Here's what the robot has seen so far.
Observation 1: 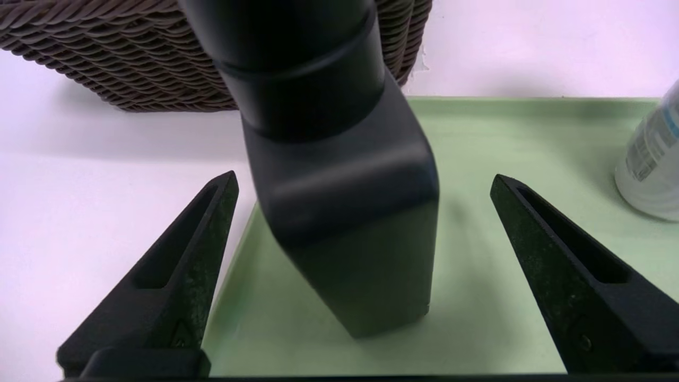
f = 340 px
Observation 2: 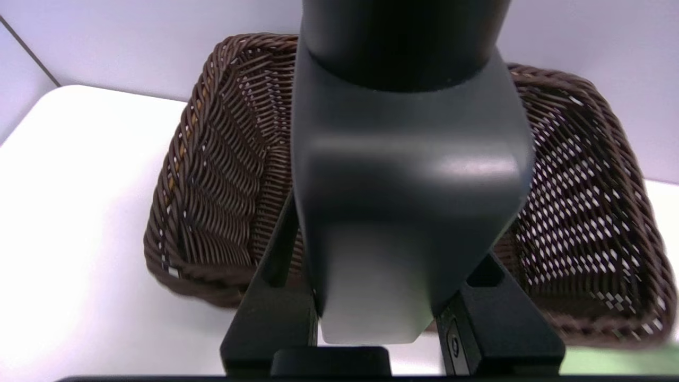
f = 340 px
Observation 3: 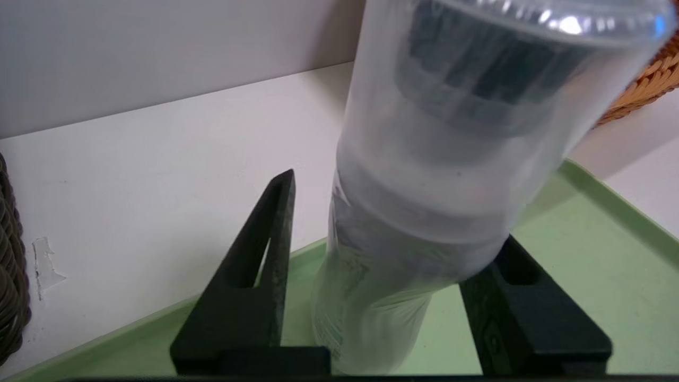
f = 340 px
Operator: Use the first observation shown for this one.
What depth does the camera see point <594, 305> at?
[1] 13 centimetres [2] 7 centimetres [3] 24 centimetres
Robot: 2
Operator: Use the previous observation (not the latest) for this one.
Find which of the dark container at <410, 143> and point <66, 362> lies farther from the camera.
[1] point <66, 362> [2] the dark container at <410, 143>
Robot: 1
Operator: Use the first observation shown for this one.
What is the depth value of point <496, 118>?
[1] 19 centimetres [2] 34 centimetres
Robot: 1
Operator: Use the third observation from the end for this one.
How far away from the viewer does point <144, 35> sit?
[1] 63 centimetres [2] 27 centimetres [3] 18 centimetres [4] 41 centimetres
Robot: 3
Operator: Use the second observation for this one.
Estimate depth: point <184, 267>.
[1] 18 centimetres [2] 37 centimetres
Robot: 1
